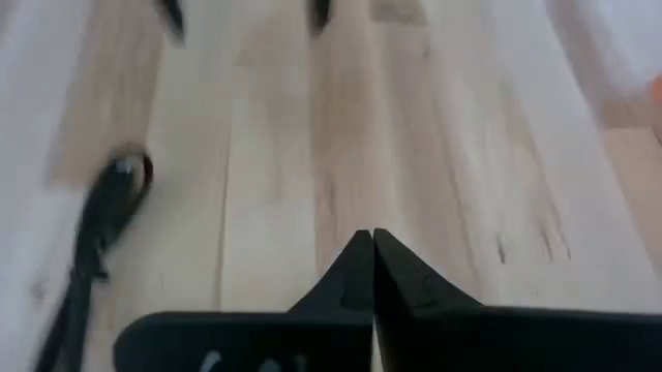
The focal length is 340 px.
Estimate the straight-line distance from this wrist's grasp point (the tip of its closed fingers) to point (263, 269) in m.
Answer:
0.066

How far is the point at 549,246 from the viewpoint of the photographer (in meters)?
0.170

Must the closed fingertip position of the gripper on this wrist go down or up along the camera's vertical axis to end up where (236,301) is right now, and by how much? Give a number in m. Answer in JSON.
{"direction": "down", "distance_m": 0.033}

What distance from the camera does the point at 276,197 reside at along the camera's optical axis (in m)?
0.169

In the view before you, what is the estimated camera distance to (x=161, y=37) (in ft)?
0.662

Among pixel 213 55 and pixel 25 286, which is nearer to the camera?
pixel 25 286

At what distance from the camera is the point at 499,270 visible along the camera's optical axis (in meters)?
0.163

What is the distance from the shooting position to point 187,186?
167 millimetres

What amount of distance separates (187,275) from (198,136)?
72 mm

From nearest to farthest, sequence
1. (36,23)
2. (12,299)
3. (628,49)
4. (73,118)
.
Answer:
(12,299) → (73,118) → (36,23) → (628,49)

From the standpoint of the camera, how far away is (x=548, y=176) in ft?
0.608

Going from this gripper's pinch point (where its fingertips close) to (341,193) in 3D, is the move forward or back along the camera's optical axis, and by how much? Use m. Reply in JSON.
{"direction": "forward", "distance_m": 0.063}

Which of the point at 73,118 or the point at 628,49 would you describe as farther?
the point at 628,49

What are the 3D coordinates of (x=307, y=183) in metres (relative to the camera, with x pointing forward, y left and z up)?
(0.173, 0.014, 0.001)

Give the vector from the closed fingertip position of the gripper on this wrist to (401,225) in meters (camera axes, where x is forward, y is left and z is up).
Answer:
(0.059, -0.023, -0.001)

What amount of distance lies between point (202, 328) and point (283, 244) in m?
0.127

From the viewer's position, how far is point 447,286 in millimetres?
68

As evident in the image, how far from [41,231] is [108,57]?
0.343 ft

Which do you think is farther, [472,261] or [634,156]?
[634,156]

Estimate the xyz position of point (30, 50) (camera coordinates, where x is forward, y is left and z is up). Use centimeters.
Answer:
(19.1, 17.5, 7.8)

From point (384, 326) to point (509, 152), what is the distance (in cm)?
14.9

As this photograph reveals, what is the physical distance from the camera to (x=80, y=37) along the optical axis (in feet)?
0.647

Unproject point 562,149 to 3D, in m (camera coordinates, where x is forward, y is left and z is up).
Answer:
(0.193, -0.132, 0.021)

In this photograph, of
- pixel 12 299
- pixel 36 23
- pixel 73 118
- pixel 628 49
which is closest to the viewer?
pixel 12 299

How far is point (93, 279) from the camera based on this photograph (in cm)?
14.4

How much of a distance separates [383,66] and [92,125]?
166 millimetres

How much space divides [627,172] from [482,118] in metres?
0.087
